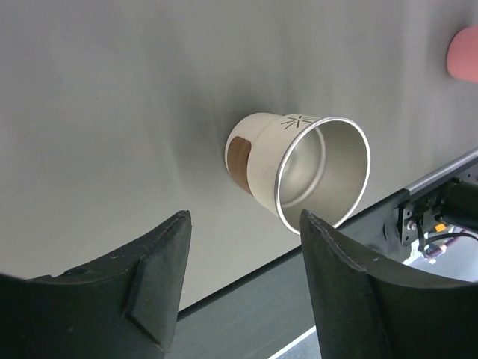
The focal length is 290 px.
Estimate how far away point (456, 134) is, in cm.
39.4
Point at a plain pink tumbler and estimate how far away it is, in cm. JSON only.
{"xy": [461, 57], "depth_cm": 32.0}
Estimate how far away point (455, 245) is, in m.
0.50
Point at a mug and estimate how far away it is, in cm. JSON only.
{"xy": [297, 162], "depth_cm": 23.6}
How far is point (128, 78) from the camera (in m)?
0.18
